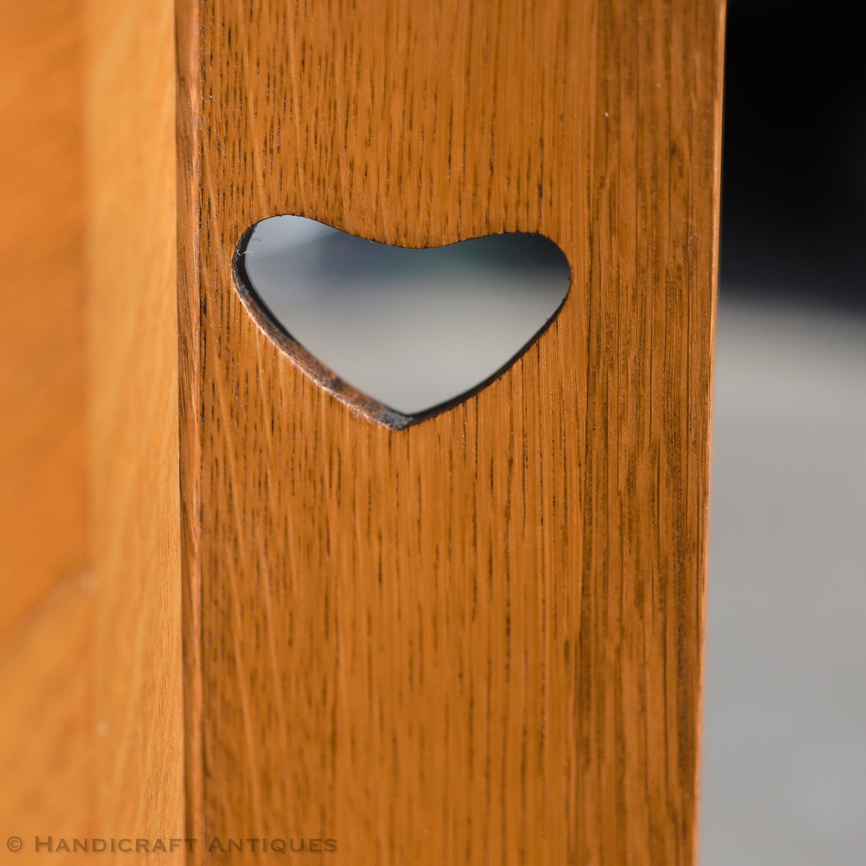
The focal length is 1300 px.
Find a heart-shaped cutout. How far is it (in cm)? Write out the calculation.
Position in the image: (401, 307)
Edges: (242, 292), (546, 323)
Size in pixels = √((546 − 242)² + (323 − 292)²) = 306 px
Physical size ≈ 3.8 cm
Depth = focal length × physical size / size in pixels = 1300 × 3.8 / 306 = 16.1 cm
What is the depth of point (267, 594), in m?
0.053
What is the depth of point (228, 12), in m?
0.052
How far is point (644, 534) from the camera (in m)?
0.053
